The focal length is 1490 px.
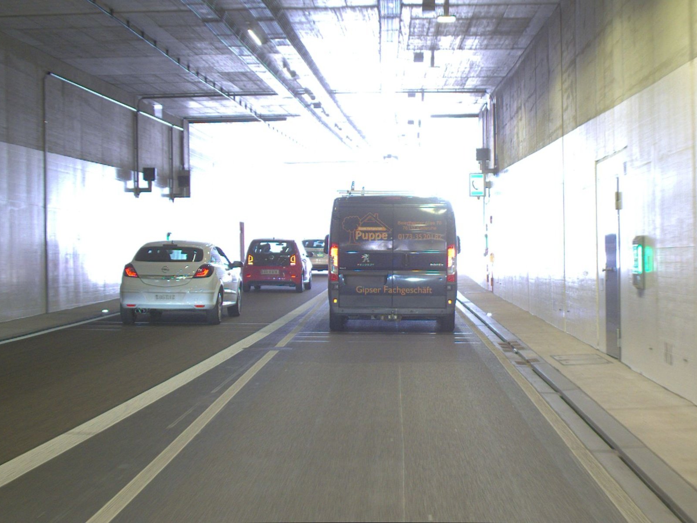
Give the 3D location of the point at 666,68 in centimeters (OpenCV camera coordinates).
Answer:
(322, -194, 1506)

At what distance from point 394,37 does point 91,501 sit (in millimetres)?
17732

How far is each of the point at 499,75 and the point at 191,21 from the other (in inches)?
427

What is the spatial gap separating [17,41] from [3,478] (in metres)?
16.9

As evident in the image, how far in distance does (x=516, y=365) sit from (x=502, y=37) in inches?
403

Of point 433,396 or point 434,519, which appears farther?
point 433,396

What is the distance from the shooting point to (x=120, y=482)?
31.7 ft

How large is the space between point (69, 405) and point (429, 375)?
14.8 ft

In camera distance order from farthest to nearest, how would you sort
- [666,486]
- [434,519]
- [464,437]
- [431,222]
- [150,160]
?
[150,160] → [431,222] → [464,437] → [666,486] → [434,519]

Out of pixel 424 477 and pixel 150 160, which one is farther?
pixel 150 160

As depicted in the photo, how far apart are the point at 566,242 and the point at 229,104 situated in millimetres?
17338

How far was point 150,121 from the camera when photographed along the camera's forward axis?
3708 centimetres

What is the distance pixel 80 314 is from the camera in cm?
2763

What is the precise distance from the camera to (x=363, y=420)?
12721 mm

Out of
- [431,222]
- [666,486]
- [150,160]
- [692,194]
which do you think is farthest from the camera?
[150,160]

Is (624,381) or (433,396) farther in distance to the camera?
(624,381)

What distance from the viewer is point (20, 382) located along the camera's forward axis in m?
15.8

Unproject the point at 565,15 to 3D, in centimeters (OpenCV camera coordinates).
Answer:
(351, -395, 2405)

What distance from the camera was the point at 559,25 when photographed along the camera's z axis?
2521 cm

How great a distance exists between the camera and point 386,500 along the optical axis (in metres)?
9.02

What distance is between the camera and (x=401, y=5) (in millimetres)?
21854

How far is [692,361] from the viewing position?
13.9 meters

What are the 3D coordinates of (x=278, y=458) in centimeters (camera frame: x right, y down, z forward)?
(-50, 139, 1063)
